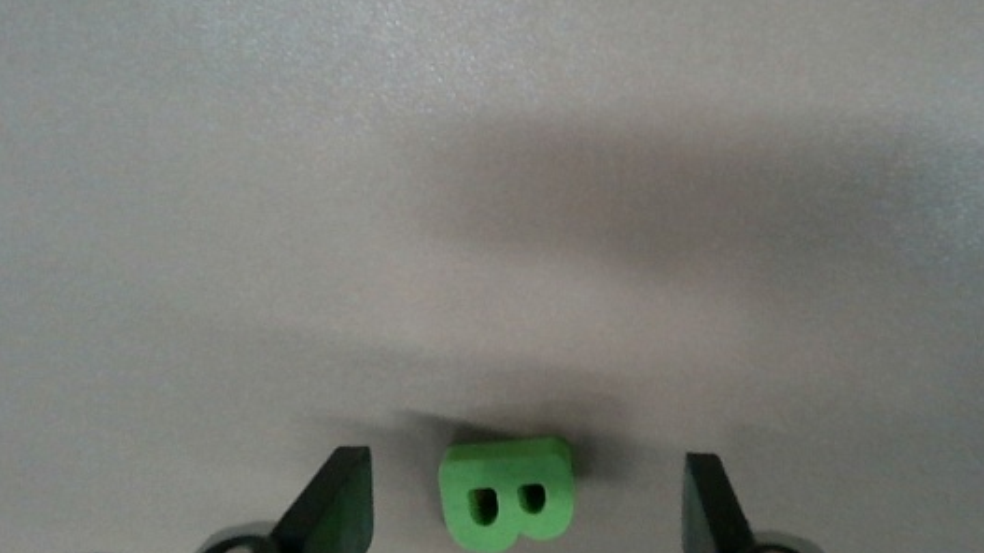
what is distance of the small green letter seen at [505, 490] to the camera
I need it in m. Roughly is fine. Roughly 0.17 meters.
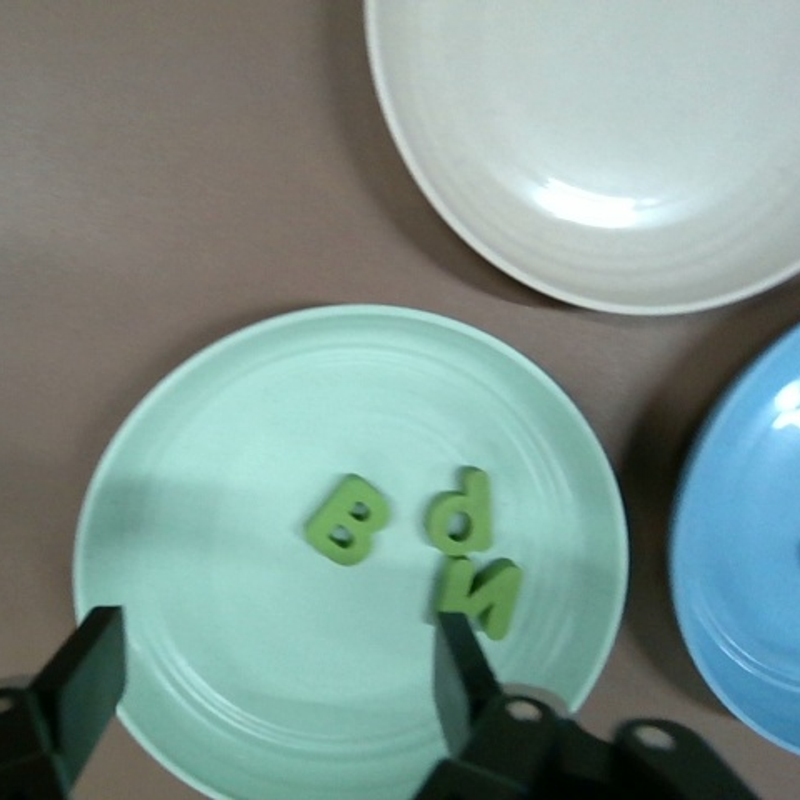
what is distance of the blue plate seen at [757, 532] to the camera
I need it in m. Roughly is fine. Roughly 0.26 meters.
